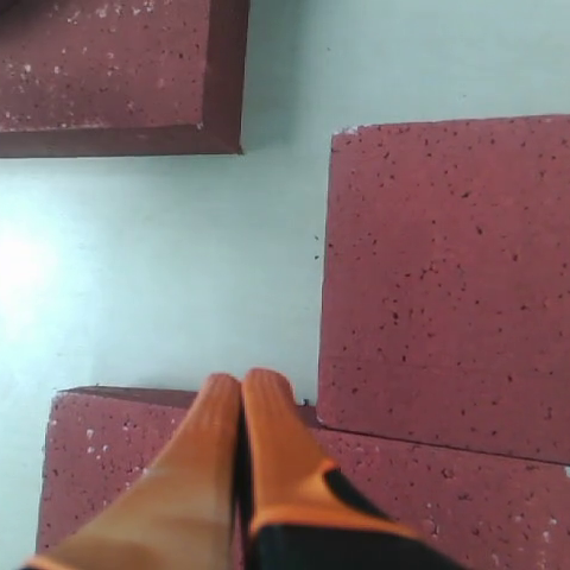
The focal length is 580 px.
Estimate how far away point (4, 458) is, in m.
0.337
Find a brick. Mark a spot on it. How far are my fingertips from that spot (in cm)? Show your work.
Where the fingertips would meet: pixel (243, 415), depth: about 12.0 cm
Brick: pixel (476, 303), depth: about 20.8 cm
Forward = object depth - fingertip depth = 20.8 - 12.0 = 8.8 cm
Right of the fingertips: about 8.2 cm
Down from the fingertips: about -1.7 cm
Total distance = sqrt(forward^2 + right^2 + down^2) = sqrt(8.8^2 + 8.2^2 + (-1.7)^2) = 12.1 cm
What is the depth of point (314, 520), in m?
0.068
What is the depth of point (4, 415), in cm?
34.0
